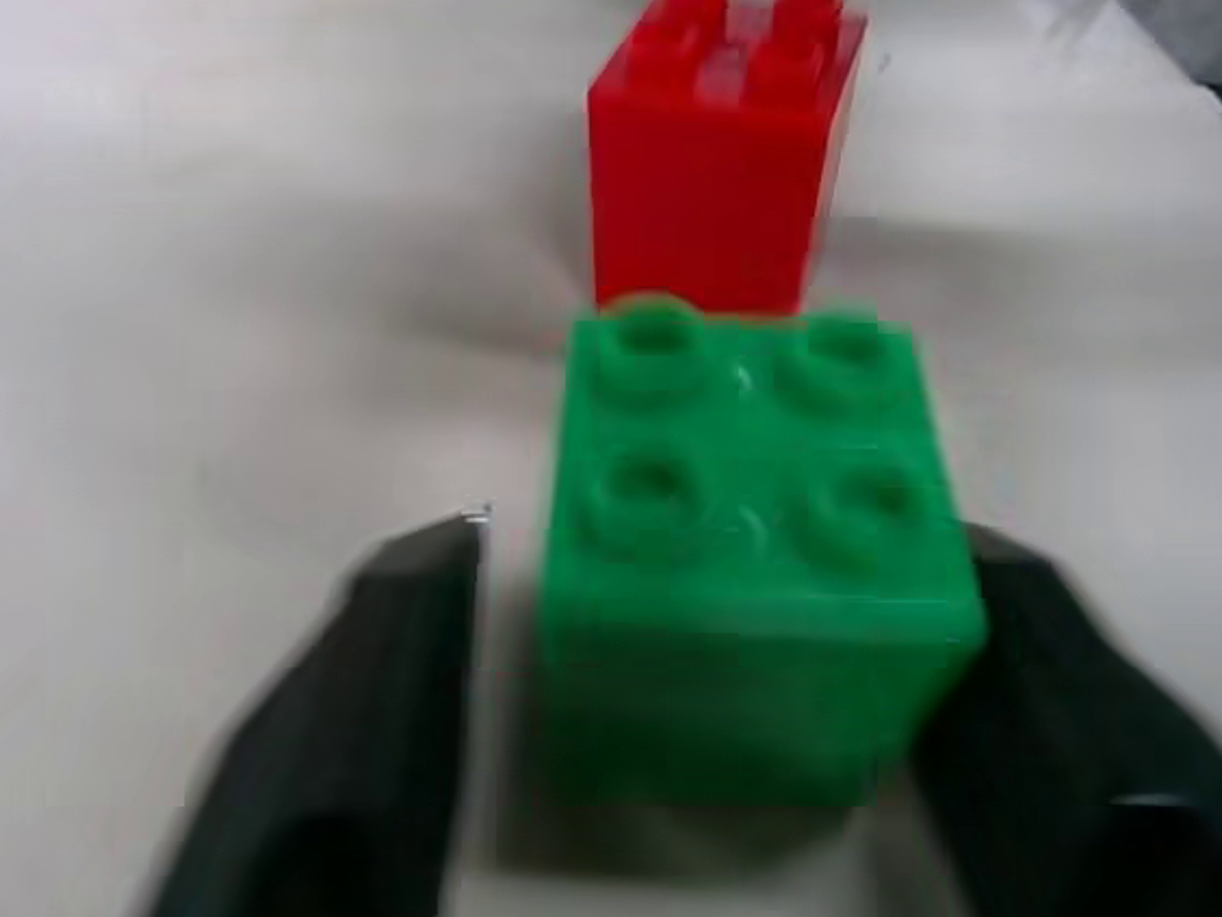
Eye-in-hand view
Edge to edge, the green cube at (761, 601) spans 3 cm.
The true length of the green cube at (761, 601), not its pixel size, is 5 cm.
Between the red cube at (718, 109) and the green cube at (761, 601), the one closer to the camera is the green cube.
